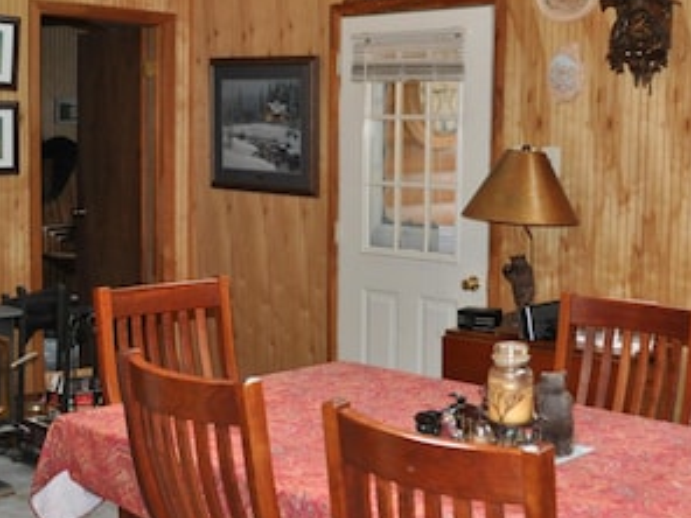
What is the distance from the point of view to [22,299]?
15.4 feet

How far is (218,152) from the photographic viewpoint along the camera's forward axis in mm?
5917

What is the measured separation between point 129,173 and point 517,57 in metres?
2.63

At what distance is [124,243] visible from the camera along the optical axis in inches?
253

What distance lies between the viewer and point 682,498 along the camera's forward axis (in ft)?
6.54

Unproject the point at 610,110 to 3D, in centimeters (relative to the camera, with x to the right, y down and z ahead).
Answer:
(102, -57, 419)

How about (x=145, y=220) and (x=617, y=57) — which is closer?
(x=617, y=57)

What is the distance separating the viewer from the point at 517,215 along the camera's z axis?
395 centimetres

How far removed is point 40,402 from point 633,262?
2.83 metres

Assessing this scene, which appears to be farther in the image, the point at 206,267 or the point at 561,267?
the point at 206,267

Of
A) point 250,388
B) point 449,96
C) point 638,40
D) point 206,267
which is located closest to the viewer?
point 250,388

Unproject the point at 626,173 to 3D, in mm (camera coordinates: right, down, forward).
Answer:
(1072, -324, 4164)

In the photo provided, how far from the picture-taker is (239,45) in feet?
18.7

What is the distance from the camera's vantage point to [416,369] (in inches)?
195

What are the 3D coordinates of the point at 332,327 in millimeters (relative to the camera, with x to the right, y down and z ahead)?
(-55, 324, 5335)

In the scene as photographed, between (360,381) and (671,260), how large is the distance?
1655 millimetres

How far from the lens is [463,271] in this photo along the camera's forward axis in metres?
4.73

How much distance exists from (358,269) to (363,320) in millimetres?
238

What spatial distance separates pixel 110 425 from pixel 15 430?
210 cm

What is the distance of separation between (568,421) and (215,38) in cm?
402

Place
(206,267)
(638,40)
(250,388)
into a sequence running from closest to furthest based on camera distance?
(250,388)
(638,40)
(206,267)

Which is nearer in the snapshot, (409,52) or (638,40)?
(638,40)

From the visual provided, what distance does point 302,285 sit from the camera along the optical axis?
18.1 feet
